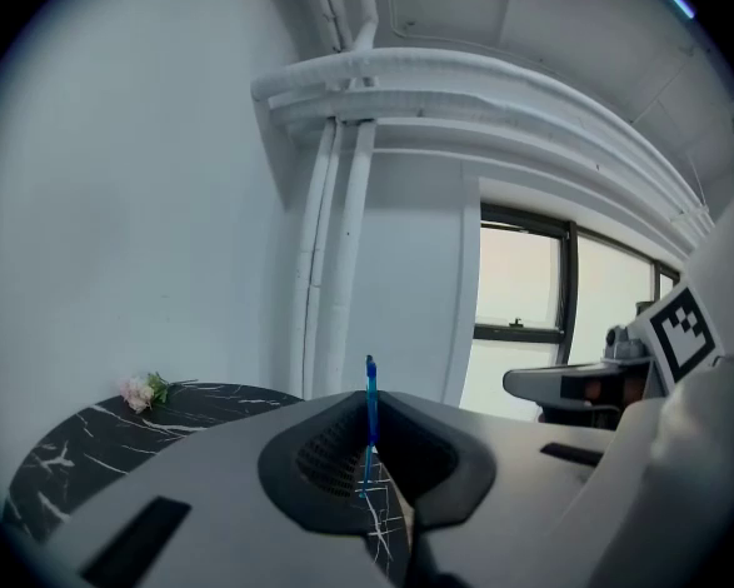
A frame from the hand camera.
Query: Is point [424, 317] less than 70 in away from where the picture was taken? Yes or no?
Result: yes
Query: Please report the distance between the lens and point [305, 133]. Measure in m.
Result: approx. 1.01 m
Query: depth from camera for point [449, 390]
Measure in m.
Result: approx. 0.95 m
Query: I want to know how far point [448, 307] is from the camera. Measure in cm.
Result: approx. 97 cm
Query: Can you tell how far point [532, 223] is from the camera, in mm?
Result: approx. 1129 mm
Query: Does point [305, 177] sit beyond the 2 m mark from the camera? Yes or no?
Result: no
